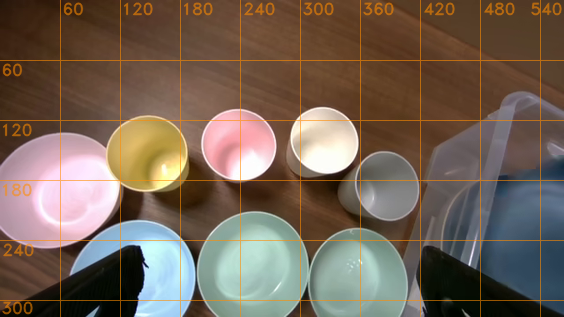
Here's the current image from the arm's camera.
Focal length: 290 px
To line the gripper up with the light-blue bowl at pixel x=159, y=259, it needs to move 144 mm left.
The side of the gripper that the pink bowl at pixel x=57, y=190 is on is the left.
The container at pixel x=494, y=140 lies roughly 301 mm from the fingertips.
